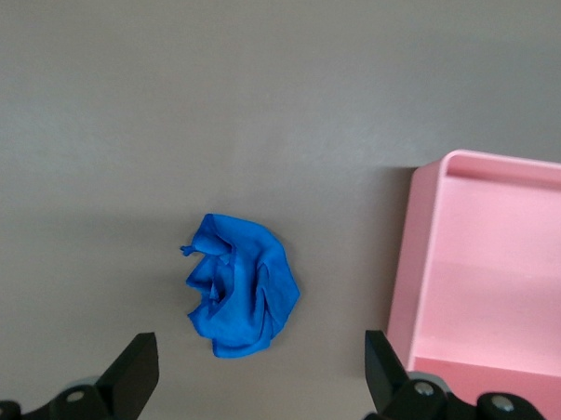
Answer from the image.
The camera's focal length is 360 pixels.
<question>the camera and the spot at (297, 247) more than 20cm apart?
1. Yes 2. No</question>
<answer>1.</answer>
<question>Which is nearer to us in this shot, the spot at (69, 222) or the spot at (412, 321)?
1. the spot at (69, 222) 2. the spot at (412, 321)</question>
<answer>2.</answer>
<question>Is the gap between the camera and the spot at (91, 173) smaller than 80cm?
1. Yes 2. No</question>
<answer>1.</answer>
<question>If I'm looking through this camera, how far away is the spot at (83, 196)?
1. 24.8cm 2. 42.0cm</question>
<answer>2.</answer>
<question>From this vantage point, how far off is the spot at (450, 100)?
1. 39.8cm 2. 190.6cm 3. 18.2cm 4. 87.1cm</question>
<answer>1.</answer>
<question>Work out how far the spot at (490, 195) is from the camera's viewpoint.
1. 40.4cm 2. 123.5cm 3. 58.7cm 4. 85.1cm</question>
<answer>1.</answer>
